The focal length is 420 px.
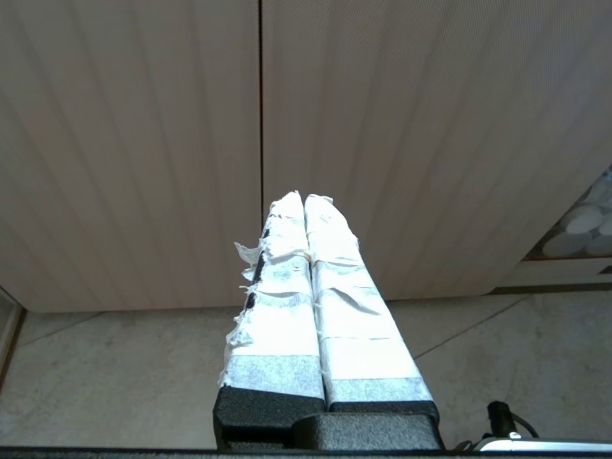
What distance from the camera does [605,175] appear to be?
2.078ft

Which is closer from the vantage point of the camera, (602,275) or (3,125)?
(3,125)

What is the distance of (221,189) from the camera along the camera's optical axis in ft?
1.547

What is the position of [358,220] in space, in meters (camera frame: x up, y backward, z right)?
(0.011, -0.557, 0.068)

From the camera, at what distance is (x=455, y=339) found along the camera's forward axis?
2.567 ft

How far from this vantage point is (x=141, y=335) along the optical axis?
72.2 centimetres

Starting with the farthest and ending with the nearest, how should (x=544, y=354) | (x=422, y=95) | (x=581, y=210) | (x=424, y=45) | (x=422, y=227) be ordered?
(x=544, y=354)
(x=581, y=210)
(x=422, y=227)
(x=422, y=95)
(x=424, y=45)

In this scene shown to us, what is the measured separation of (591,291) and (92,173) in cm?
92.8

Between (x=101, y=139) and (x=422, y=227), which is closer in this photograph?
(x=101, y=139)

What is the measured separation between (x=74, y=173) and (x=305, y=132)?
250mm

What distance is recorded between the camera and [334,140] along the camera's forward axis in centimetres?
43.2

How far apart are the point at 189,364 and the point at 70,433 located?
21.1cm

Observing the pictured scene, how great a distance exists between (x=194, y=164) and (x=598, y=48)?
38.5cm

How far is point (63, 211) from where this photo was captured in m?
0.471

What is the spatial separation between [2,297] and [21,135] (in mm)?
426

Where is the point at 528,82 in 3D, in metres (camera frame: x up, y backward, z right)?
(0.136, -0.401, 0.204)

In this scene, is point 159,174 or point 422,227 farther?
point 422,227

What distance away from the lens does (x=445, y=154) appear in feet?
1.537

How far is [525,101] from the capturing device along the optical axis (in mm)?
419

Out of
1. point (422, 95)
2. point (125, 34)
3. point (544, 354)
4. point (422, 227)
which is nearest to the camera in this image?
point (125, 34)

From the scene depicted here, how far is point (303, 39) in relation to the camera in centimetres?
33.8

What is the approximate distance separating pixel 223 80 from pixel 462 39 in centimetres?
20.4

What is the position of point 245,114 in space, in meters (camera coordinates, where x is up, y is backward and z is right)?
(0.109, -0.390, -0.059)
